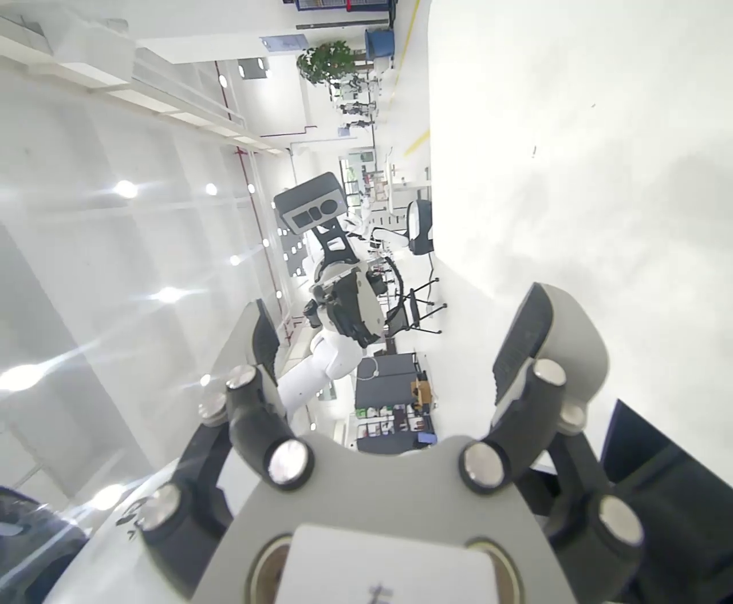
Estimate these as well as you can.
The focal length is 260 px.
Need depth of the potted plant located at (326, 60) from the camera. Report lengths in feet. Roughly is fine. Around 14 feet
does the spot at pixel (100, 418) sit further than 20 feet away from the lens No
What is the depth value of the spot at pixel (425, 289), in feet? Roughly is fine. Around 13 feet
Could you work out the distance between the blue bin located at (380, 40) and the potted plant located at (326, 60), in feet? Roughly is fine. Around 3 feet
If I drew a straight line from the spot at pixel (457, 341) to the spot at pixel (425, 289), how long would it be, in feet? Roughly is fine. Around 4 feet
